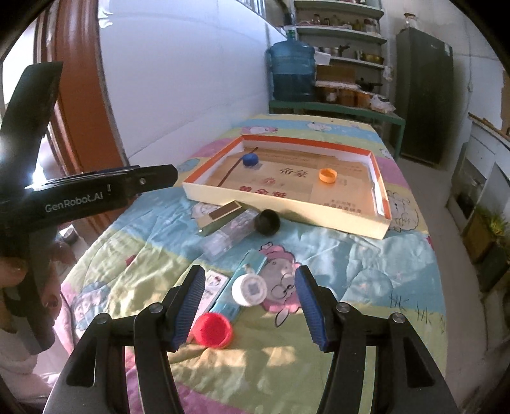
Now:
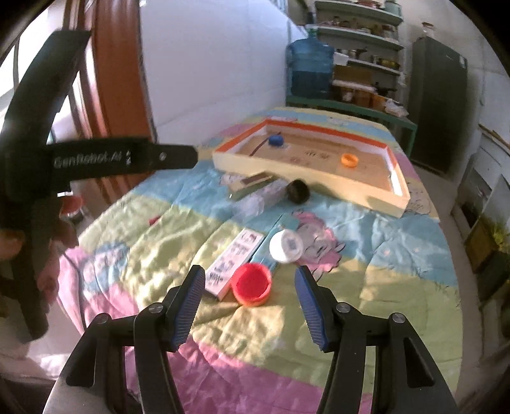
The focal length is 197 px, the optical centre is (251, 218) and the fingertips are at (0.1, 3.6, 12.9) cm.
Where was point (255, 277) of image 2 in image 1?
[216, 325]
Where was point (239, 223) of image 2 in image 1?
[207, 262]
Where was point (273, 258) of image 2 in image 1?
[236, 302]
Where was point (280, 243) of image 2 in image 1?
[240, 289]
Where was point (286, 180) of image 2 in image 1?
[256, 210]
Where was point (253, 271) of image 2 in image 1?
[213, 319]
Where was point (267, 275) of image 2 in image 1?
[226, 324]
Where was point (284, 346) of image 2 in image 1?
[247, 386]
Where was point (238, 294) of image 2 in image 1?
[202, 339]
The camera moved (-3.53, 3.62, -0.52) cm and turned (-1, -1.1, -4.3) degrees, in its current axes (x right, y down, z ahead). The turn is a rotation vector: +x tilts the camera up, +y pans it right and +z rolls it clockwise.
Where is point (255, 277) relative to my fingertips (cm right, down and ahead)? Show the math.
Match in image 1: (216, 325)
Lens distortion: too large to triangulate
Depth by eye ≈ 14.7 cm
Right of the camera ≈ 0.3 cm
Down from the camera ≈ 4.6 cm
From the fingertips = (right, down, depth) − fingertips = (0.3, 4.6, 14.7) − (0.1, 3.6, 12.9) = (0.2, 1.0, 1.8) cm
Between the fingers? maybe
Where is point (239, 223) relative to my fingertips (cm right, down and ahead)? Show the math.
Match in image 1: (207, 262)
Lens distortion: small
Corrected for the turn = (207, 262) rotated by (1, 1.1, 4.3) degrees = (208, 255)
Disparity in y = 255 − 223 = 32 px
Pixels from centre = 255 − 218 = 37 px
Depth = (focal length × move down − pixels from centre × move ahead) / disparity = (197 × 3.62 − 37 × (-0.52)) / 32 = (713.14 − (-19.24)) / 32 = 732.38 / 32 = 22.9 cm
Right of the camera ≈ -1.3 cm
Down from the camera ≈ 0.7 cm
From the fingertips = (right, down, depth) − fingertips = (-1.3, 0.7, 22.9) − (0.1, 3.6, 12.9) = (-1.4, -2.9, 10.0) cm
Between the fingers? no
